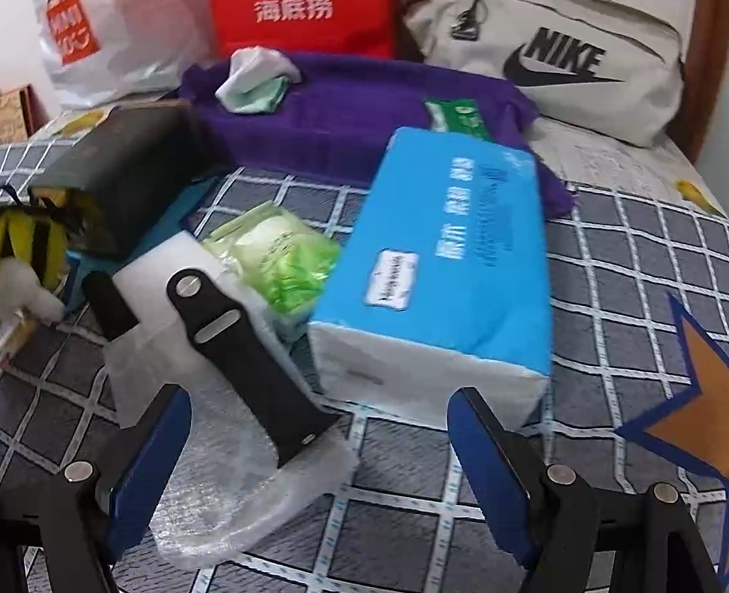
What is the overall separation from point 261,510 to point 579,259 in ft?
0.750

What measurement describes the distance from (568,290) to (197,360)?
202mm

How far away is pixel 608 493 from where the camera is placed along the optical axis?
69 mm

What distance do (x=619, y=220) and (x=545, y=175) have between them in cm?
6.7

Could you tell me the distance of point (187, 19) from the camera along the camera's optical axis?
0.393m

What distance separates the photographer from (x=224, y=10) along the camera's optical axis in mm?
387

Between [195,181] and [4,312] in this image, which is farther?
[195,181]

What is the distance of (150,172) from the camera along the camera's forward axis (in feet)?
0.762

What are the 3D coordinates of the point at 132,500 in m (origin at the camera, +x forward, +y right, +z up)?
(0.066, -0.047, -0.044)

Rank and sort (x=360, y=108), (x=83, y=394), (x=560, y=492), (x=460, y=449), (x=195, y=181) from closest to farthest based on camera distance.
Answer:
1. (x=560, y=492)
2. (x=460, y=449)
3. (x=83, y=394)
4. (x=195, y=181)
5. (x=360, y=108)

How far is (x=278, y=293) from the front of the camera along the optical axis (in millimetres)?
189

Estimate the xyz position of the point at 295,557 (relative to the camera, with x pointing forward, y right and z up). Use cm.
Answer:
(13.0, -2.4, -10.1)

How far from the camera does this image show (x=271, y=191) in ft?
0.898

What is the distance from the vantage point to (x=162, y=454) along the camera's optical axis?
84 mm

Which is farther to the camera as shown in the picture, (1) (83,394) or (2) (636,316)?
(2) (636,316)

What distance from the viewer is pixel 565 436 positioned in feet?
0.513

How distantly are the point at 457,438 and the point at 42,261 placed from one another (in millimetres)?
223

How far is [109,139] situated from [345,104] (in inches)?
9.23

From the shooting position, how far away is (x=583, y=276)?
22.5 centimetres

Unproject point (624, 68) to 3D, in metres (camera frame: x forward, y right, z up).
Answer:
(0.325, 0.300, 0.246)

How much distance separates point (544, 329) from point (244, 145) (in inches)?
9.63

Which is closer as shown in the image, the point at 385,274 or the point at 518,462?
the point at 518,462

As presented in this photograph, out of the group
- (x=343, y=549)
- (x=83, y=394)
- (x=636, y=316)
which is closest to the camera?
(x=343, y=549)
